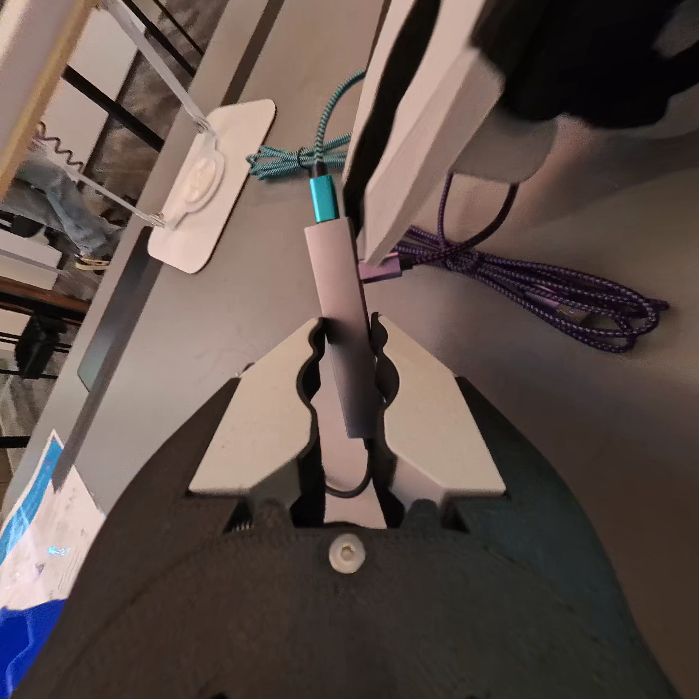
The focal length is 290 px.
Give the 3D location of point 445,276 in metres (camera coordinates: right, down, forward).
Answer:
(0.062, -0.048, 0.191)

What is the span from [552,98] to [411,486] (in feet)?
0.374

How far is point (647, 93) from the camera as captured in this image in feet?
0.316

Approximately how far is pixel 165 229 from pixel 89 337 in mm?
225

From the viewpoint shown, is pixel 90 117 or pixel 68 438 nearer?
pixel 68 438

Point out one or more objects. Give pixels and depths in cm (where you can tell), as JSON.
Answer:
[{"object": "purple braided usb-c cable", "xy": [529, 287]}, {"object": "grey bench", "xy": [529, 435]}, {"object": "slim grey metal hub", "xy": [338, 299], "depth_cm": 13.3}]

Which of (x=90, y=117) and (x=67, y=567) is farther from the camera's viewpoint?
(x=90, y=117)

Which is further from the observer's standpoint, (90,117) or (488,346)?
(90,117)

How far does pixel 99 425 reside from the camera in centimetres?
38.2

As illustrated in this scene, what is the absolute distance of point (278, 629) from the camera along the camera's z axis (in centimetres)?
4.1

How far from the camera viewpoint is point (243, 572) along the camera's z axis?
0.047 m

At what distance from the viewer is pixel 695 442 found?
11.9 centimetres

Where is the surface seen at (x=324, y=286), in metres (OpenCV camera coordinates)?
(-0.012, -0.029, 0.133)

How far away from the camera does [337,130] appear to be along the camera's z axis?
0.277 m

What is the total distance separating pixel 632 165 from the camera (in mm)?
152

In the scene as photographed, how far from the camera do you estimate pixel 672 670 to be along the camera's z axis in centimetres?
10.9

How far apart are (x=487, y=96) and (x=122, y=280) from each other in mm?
539

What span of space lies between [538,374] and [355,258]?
0.367ft
